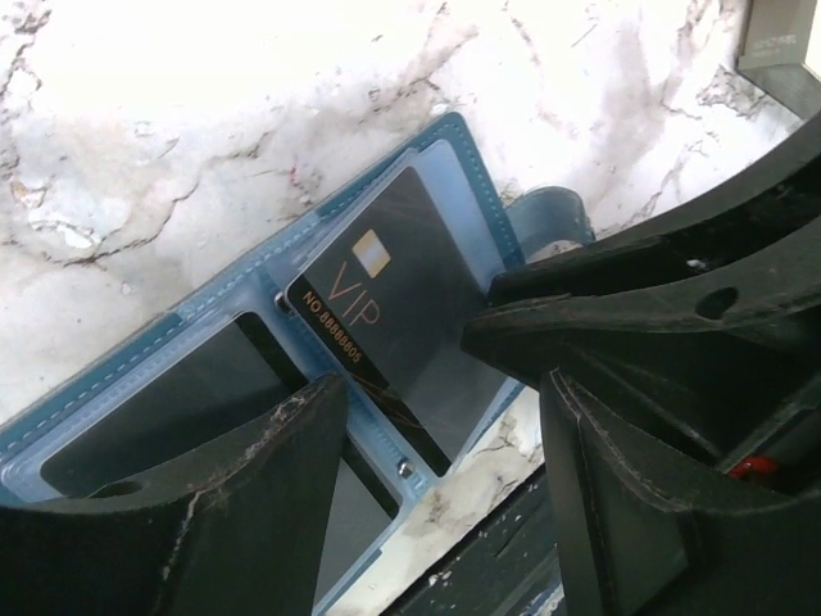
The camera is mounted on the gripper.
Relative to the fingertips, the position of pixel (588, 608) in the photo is lower.
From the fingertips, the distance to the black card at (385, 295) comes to 3.2 cm.
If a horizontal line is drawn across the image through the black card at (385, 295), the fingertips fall below it.
